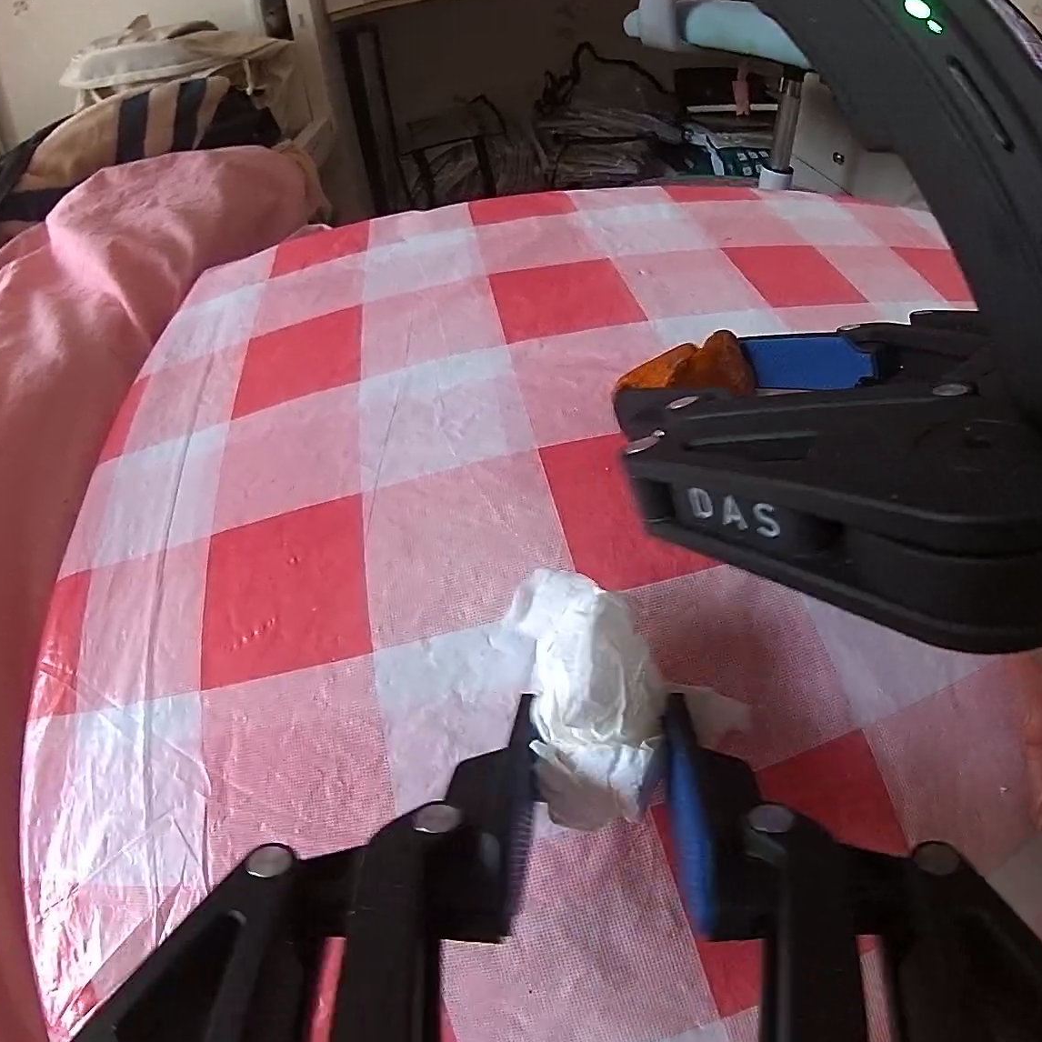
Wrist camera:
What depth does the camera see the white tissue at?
Roughly 105 millimetres.

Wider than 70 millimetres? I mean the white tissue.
No.

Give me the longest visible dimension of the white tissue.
Roughly 53 millimetres.

